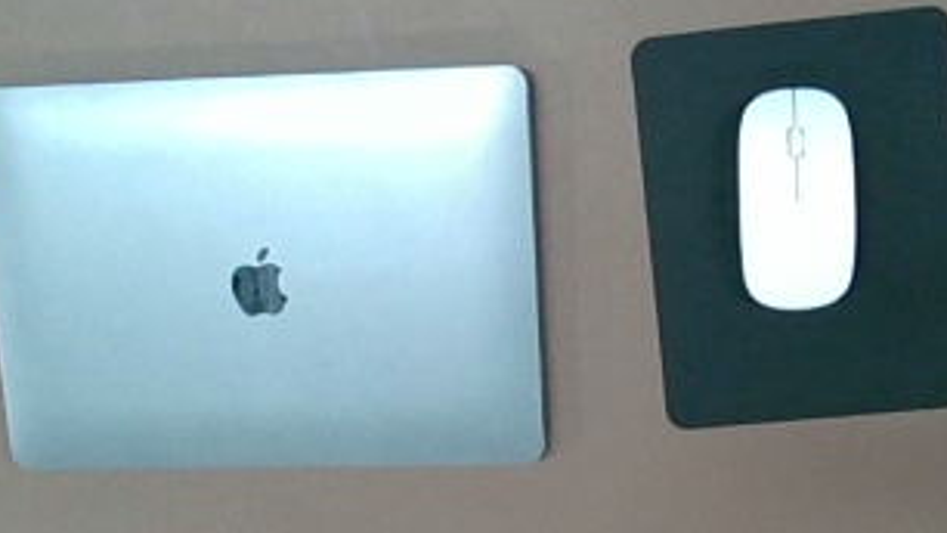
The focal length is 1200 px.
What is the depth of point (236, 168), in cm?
63.8
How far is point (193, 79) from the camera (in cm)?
63.4
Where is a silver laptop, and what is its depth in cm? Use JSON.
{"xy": [258, 268], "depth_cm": 64.6}
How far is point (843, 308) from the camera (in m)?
0.639
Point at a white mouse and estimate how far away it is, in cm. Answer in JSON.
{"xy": [793, 134], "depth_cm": 60.1}
